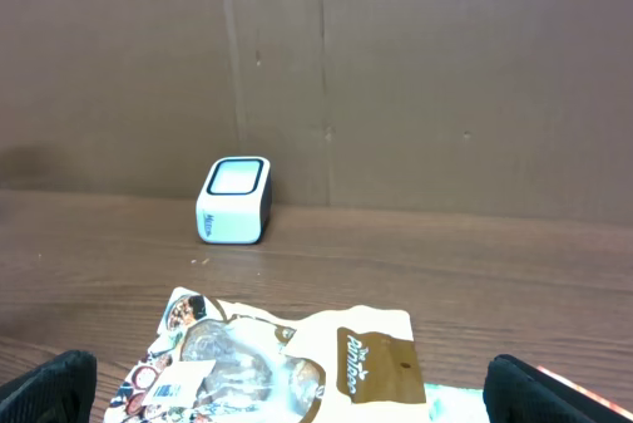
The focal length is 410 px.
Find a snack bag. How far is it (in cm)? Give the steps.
Position in the image: (250, 380)
Opposite edges: (137, 365), (421, 380)
Size in pixels = √((421 − 137)² + (380 − 365)²) = 284 px
Physical size ≈ 22.1 cm
Distance from the camera = focal length × physical size ÷ size in pixels = 410 × 22.1 ÷ 284 = 31.9 cm
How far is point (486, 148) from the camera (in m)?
0.548
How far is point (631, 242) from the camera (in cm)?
48.7
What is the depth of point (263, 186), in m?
0.561
